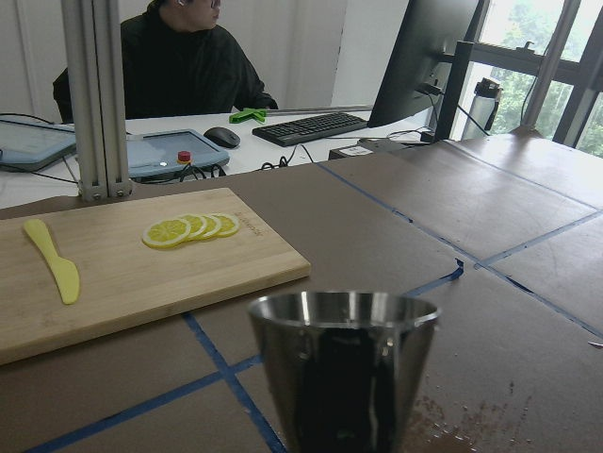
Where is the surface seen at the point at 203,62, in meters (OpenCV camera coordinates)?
(-0.338, -0.568, 1.498)

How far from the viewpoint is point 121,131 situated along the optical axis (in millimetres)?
606

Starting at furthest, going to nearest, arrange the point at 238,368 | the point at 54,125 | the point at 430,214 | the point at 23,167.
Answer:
1. the point at 54,125
2. the point at 23,167
3. the point at 430,214
4. the point at 238,368

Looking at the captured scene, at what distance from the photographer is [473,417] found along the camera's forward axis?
15.02 inches

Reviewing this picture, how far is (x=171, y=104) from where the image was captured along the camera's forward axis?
58.82 inches

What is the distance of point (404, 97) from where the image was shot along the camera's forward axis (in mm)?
1089

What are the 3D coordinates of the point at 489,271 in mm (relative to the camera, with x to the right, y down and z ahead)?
(256, 58, 599)

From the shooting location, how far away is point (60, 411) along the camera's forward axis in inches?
13.38

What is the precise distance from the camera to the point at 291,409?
19.7 cm

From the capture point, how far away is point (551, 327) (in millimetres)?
508

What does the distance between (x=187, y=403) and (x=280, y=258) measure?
21.6 centimetres

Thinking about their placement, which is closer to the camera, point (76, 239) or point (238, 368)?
point (238, 368)

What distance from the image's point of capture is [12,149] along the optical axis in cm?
94.4

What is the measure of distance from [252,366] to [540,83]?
3.934 feet

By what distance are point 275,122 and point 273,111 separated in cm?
10.6

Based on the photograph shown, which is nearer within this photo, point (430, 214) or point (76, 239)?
point (76, 239)

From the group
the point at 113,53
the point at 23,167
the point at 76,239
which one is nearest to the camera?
the point at 76,239

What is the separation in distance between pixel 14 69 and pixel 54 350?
7.310ft

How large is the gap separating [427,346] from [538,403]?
0.28 m

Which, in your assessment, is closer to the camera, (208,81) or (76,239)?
(76,239)

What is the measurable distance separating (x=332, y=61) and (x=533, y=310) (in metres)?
2.12

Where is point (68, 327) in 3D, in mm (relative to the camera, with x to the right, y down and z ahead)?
(-210, 89, 394)

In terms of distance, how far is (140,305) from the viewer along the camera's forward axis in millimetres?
431
